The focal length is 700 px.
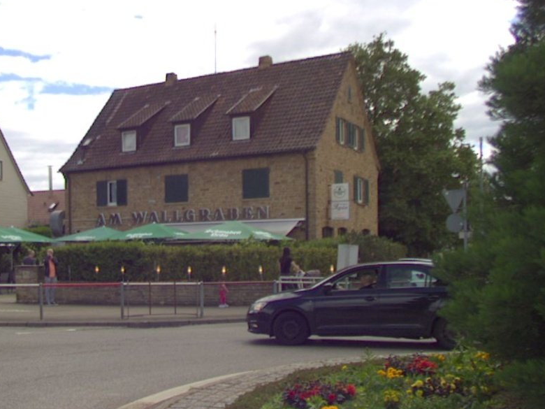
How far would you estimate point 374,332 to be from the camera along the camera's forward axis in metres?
12.2

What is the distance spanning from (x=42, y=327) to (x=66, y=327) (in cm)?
64

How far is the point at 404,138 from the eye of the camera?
168ft

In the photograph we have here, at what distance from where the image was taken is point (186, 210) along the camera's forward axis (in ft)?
118

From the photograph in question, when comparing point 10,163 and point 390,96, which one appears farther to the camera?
point 390,96

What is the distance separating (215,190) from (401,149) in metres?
22.6

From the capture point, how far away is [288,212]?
1340 inches

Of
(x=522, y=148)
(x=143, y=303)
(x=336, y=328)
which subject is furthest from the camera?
(x=143, y=303)

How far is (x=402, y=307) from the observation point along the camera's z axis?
12.0m

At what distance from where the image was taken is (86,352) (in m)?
11.1

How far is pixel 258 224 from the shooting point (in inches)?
1340

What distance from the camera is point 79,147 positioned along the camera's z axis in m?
40.8

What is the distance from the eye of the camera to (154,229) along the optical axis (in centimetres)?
3064

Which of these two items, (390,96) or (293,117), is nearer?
(293,117)

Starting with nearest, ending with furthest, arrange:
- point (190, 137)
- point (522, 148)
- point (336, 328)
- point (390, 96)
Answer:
point (522, 148) → point (336, 328) → point (190, 137) → point (390, 96)

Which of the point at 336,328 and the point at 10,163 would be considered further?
the point at 10,163

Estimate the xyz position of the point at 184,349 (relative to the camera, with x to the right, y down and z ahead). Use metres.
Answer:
(-1.44, 2.35, 11.45)

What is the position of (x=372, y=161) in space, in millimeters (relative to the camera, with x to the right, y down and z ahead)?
(5620, -2374, 43187)

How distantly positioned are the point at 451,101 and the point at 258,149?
2409 centimetres

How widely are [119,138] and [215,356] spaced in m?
29.9

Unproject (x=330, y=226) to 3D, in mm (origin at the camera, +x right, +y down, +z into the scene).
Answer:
(2710, 1061, 35476)

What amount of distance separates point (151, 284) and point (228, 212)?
13795 mm

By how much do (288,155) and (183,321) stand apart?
18002 millimetres
